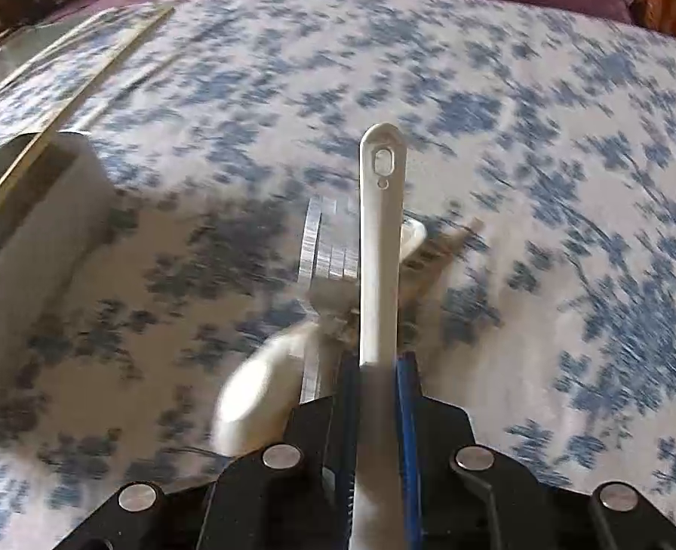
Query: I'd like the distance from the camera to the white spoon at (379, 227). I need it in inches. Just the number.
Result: 5
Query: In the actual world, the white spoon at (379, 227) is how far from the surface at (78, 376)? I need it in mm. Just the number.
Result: 192
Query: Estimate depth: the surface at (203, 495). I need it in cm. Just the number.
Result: 8
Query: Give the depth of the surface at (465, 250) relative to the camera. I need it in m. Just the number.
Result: 0.25
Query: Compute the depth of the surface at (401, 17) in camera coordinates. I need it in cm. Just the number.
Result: 46
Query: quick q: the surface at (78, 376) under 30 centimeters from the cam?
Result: Yes
